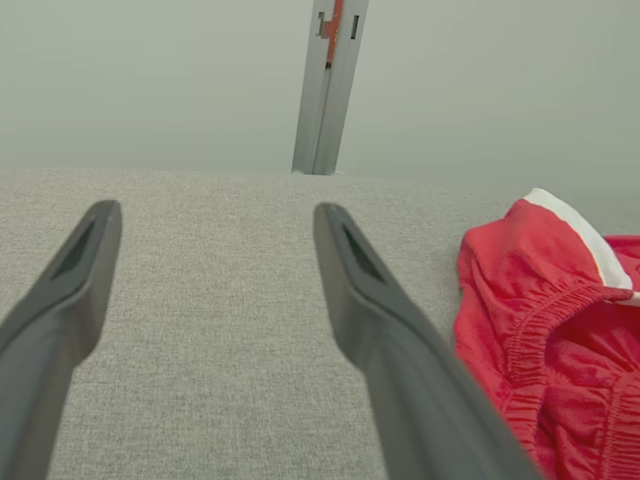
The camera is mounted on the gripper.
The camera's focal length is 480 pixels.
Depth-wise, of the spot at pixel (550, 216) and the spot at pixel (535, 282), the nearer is the spot at pixel (535, 282).
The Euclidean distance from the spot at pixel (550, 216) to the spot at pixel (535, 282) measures 8.2 cm.
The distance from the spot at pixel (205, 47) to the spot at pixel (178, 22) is 5.7 cm.
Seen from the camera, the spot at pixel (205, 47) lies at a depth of 70.0 cm.
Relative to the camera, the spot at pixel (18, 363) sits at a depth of 6.0 cm.
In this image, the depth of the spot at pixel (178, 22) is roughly 67.0 cm.
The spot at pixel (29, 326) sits 6.5 cm from the camera.
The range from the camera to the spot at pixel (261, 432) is 24.6 cm.
